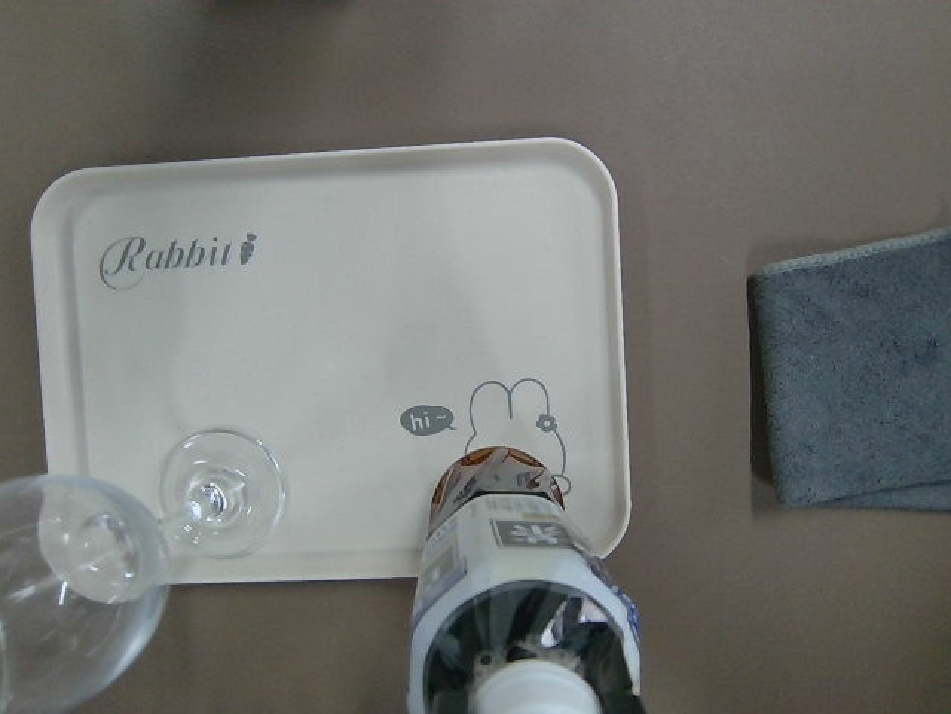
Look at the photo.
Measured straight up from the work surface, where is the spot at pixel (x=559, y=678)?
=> 20.3 cm
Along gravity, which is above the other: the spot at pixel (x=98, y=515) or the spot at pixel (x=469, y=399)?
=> the spot at pixel (x=98, y=515)
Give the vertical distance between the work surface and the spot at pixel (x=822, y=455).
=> 1.6 cm
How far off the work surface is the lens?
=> 36.1 cm
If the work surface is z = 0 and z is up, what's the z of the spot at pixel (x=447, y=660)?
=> 19.1 cm
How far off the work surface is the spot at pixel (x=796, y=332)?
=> 1.5 cm
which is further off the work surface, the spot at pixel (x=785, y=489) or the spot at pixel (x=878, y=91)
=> the spot at pixel (x=785, y=489)
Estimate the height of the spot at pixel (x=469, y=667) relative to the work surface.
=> 19.5 cm
